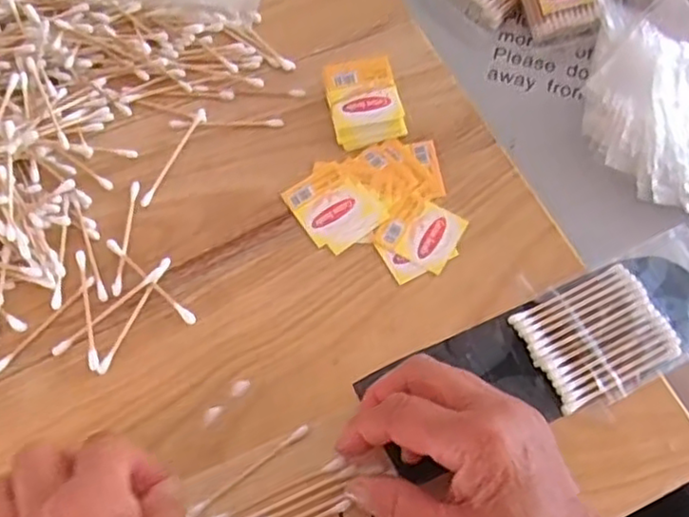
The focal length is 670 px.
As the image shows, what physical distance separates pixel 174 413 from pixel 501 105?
0.314m

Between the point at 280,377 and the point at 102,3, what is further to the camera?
the point at 102,3

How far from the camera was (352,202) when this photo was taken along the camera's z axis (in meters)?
0.390

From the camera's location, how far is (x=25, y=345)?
35.5 cm

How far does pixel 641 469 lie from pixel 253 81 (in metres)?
0.309

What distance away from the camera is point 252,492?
0.325 m

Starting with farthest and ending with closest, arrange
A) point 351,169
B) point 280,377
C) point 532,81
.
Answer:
point 532,81
point 351,169
point 280,377

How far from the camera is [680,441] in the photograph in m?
0.337

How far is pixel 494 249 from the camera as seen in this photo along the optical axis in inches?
14.92

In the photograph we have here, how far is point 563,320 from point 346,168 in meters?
0.150

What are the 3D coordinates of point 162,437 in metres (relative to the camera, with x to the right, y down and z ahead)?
(-0.091, 0.090, 0.333)

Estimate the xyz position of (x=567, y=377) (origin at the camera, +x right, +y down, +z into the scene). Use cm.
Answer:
(11.4, 6.1, 34.6)

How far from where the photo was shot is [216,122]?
41.3 centimetres

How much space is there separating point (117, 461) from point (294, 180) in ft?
0.626

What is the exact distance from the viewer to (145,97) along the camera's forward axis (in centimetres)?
41.9

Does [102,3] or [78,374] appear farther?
[102,3]

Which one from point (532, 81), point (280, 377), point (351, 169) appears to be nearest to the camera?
point (280, 377)

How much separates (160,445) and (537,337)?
7.94 inches

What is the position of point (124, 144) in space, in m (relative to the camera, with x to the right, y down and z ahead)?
(-0.134, -0.070, 0.406)

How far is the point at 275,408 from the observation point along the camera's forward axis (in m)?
0.342

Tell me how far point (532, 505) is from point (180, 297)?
0.207 metres

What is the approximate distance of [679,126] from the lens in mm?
440

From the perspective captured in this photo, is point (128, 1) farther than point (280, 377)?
Yes
